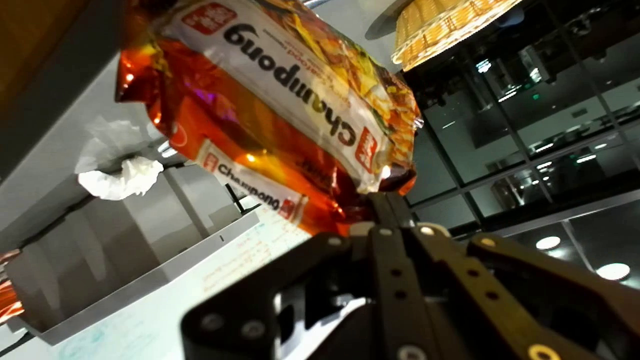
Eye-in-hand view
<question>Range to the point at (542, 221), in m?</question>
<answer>5.100 m</answer>
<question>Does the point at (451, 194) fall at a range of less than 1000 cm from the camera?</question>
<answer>yes</answer>
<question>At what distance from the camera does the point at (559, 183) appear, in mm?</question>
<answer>5355 mm</answer>
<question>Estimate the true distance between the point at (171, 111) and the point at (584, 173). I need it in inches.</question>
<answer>249.2 in</answer>
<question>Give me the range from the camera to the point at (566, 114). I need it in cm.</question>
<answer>545.0 cm</answer>
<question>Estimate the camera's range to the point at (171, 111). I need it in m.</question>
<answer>0.148 m</answer>
